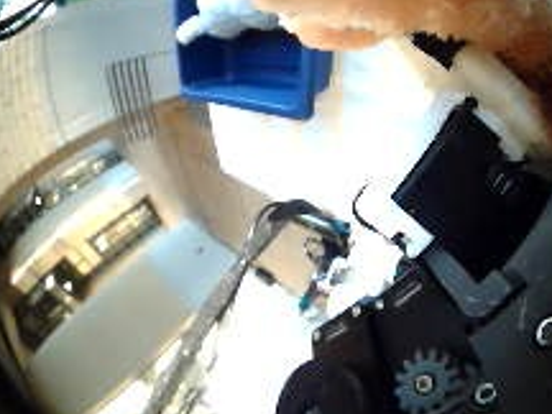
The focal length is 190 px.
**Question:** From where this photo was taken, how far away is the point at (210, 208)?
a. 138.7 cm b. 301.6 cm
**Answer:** b.

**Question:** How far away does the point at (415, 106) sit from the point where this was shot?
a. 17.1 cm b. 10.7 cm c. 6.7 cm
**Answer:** a.

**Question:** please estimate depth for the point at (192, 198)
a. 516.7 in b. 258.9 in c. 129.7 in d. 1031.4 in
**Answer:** c.

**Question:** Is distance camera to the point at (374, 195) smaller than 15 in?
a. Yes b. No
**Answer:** a.

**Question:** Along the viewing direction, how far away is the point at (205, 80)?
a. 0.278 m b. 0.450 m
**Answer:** a.

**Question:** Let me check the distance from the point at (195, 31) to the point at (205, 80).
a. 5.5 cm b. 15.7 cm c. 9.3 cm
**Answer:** c.

